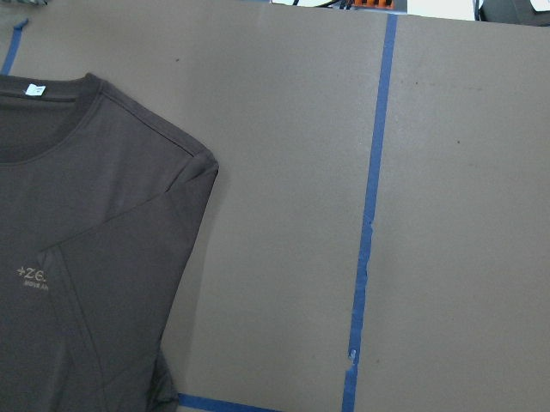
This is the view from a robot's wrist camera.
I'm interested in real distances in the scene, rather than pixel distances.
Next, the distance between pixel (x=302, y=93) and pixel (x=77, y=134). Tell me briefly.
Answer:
Roughly 23.3 cm in a straight line.
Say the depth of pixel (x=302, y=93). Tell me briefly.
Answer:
Around 40.0 cm.
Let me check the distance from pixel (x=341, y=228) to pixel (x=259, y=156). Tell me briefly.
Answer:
Somewhere around 10.6 cm.
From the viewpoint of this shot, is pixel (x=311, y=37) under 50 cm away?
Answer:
Yes.
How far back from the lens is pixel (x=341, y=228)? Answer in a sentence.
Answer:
It's 36.6 cm away.
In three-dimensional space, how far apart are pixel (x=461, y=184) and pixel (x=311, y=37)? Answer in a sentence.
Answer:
That's roughly 21.1 cm.
